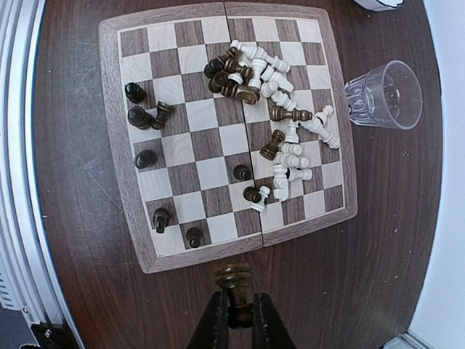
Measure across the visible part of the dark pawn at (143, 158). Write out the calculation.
Physical span ≈ 2.2 cm
Opposite edges: (134, 162), (155, 154)
Span in the image = sqrt((155 - 134)^2 + (162 - 154)^2) = 22 px
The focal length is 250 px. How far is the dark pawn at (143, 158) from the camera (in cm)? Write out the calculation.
Depth = focal length * physical span / span in the image = 250 * 2.2 / 22 = 25.0 cm
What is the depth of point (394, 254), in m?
0.381
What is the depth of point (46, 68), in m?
0.216
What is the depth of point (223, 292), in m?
0.090
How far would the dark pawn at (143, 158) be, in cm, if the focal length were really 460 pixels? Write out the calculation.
Depth = focal length * physical span / span in the image = 460 * 2.2 / 22 = 46.0 cm
